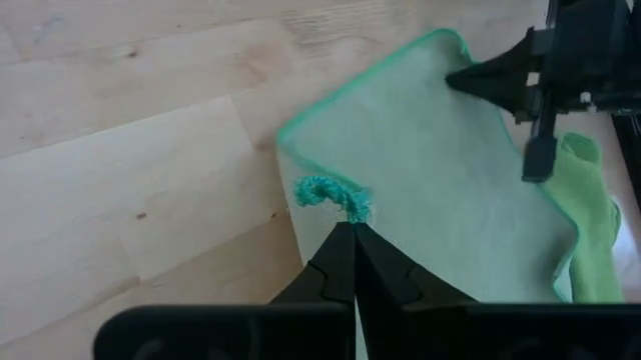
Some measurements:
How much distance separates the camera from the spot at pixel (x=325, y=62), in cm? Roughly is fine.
approx. 26 cm
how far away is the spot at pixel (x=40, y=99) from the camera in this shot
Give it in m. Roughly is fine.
approx. 0.18 m
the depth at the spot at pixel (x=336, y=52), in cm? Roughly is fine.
approx. 27 cm
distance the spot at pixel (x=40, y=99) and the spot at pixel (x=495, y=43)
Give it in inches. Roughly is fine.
approx. 16 in
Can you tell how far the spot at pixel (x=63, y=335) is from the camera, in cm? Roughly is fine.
approx. 17 cm
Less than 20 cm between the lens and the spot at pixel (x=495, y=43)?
no
